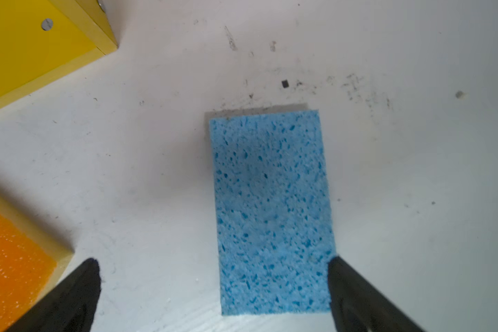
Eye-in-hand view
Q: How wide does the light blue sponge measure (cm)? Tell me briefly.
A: 7.5 cm, roughly.
